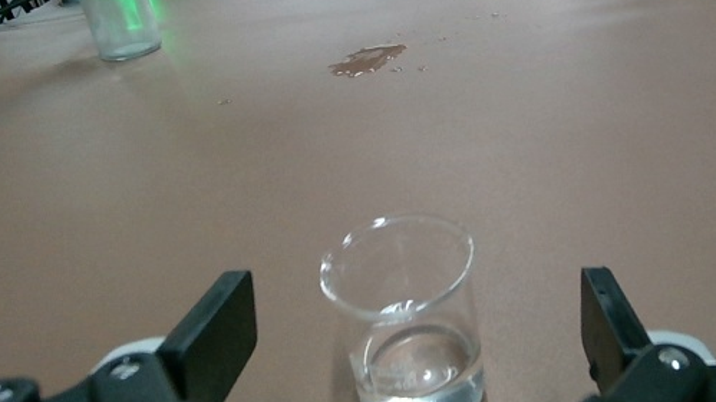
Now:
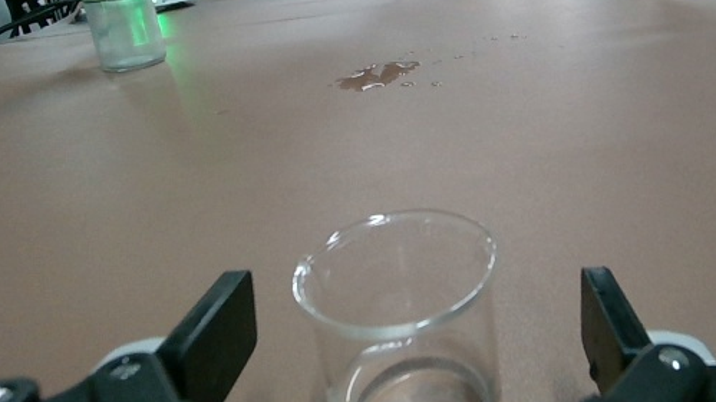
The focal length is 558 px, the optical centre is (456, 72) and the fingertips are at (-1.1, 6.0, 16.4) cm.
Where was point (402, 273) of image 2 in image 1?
[402, 265]
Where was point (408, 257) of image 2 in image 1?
[406, 251]
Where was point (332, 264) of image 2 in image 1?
[346, 261]
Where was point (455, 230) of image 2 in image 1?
[444, 229]
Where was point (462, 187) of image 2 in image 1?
[450, 174]
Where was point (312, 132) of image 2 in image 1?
[310, 122]
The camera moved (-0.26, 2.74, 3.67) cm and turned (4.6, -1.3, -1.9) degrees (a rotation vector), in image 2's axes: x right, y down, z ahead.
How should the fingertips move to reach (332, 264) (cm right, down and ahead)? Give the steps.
In image 1: (346, 261)
Lens distortion: small
With the camera's turn undone = (346, 261) rotated by (-4.6, 1.3, 1.9) degrees = (349, 308)
Shift in y = 308 - 264 = 44 px
Pixels from centre = 308 - 72 = 236 px
Depth = (focal length * move down - pixels from centre * move ahead) / shift = (558 * 2.74 - 236 * 3.67) / 44 = (1528.92 - 866.12) / 44 = 662.8 / 44 = 15.1 cm
Right of the camera = (x - centre x) * depth / focal length = (332 - 456) * 15.1 / 558 = -3.4 cm
Down from the camera = (y - centre y) * depth / focal length = (264 - 72) * 15.1 / 558 = 5.2 cm
From the fingertips = (right, down, depth) - fingertips = (-3.4, 5.2, 15.1) - (-1.1, 6.0, 16.4) = (-2.3, -0.8, -1.3) cm
Between the fingers? maybe
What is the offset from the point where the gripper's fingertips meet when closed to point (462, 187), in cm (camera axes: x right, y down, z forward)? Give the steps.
In image 1: (450, 174)
Lens distortion: small
With the camera's turn undone = (450, 174) rotated by (-4.6, 1.3, 1.9) degrees = (458, 221)
Shift in y = 221 - 187 = 34 px
Pixels from centre = 221 - 72 = 149 px
Depth = (focal length * move down - pixels from centre * move ahead) / shift = (558 * 2.74 - 149 * 3.67) / 34 = (1528.92 - 546.83) / 34 = 982.09 / 34 = 28.9 cm
Right of the camera = (x - centre x) * depth / focal length = (462 - 456) * 28.9 / 558 = 0.3 cm
Down from the camera = (y - centre y) * depth / focal length = (187 - 72) * 28.9 / 558 = 6.0 cm
From the fingertips = (right, down, depth) - fingertips = (0.3, 6.0, 28.9) - (-1.1, 6.0, 16.4) = (1.4, 0.0, 12.5) cm
Between the fingers? no
